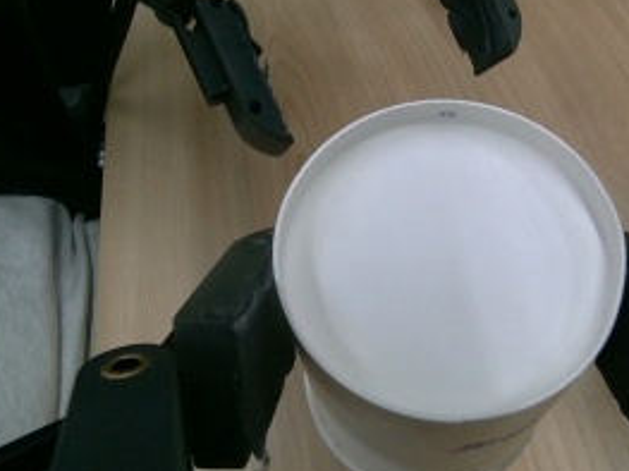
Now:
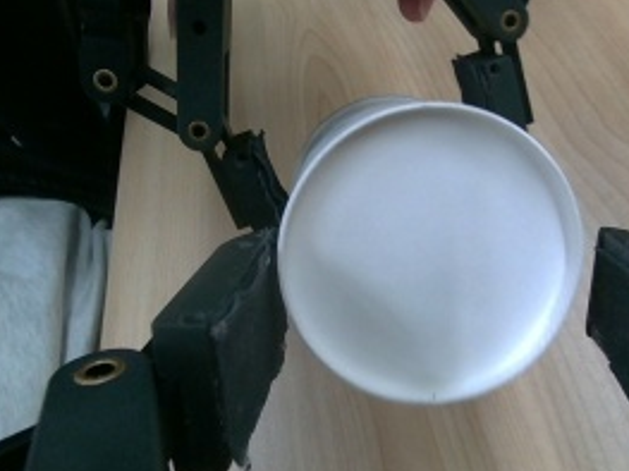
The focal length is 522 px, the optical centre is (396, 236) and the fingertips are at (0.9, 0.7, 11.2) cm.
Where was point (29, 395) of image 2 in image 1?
[34, 367]
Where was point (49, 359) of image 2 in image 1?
[48, 337]
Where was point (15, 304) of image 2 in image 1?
[12, 291]
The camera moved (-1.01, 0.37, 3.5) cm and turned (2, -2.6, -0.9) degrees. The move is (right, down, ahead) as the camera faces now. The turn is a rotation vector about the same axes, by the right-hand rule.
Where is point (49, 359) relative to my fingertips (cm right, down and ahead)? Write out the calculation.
In image 1: (48, 337)
Lens distortion: small
Without the rotation = (48, 337) rotated by (-2, 2.6, 0.9) degrees = (77, 348)
Shift in x = 77 - 49 = 28 px
Pixels from centre = 77 - 396 = -319 px
Depth = (focal length * move right - pixels from centre * move ahead) / shift = (522 * (-1.01) - (-319) * 3.5) / 28 = (-527.22 - (-1116.5)) / 28 = 589.28 / 28 = 21.0 cm
Right of the camera ~ -14.2 cm
Down from the camera ~ 5.1 cm
From the fingertips = (right, down, depth) - fingertips = (-14.2, 5.1, 21.0) - (0.9, 0.7, 11.2) = (-15.1, 4.4, 9.8) cm
Between the fingers? no
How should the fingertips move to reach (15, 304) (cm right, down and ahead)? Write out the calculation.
In image 1: (12, 291)
Lens distortion: small
Without the rotation = (12, 291) rotated by (-2, 2.6, 0.9) degrees = (45, 302)
Shift in x = 45 - 15 = 30 px
Pixels from centre = 45 - 396 = -351 px
Depth = (focal length * move right - pixels from centre * move ahead) / shift = (522 * (-1.01) - (-351) * 3.5) / 30 = (-527.22 - (-1228.5)) / 30 = 701.28 / 30 = 23.4 cm
Right of the camera ~ -17.3 cm
Down from the camera ~ 3.1 cm
From the fingertips = (right, down, depth) - fingertips = (-17.3, 3.1, 23.4) - (0.9, 0.7, 11.2) = (-18.2, 2.4, 12.2) cm
Between the fingers? no
